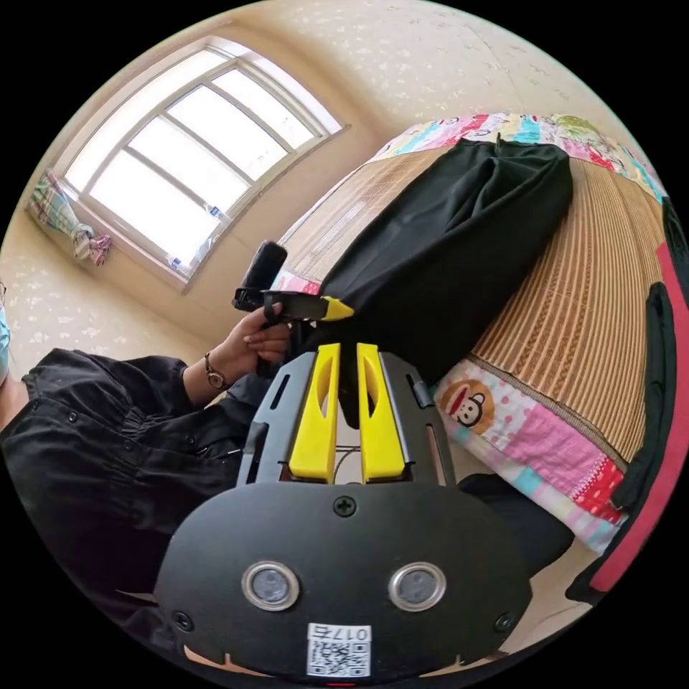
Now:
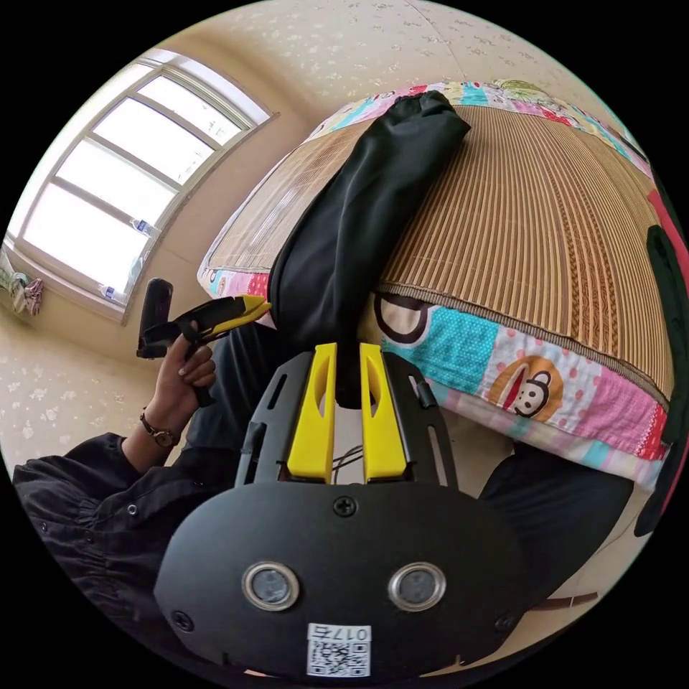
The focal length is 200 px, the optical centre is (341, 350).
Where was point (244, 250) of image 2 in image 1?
[306, 254]
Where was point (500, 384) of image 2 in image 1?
[448, 395]
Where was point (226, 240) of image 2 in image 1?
[290, 242]
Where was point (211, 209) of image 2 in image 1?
[280, 208]
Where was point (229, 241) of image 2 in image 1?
[293, 245]
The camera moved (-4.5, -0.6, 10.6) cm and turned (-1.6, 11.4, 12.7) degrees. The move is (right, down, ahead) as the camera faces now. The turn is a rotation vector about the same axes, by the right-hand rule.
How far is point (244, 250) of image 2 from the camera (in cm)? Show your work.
In image 1: (306, 254)
Lens distortion: too large to triangulate
Depth ≈ 48.4 cm
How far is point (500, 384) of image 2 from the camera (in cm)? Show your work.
In image 1: (448, 395)
Lens distortion: too large to triangulate
Depth ≈ 14.1 cm
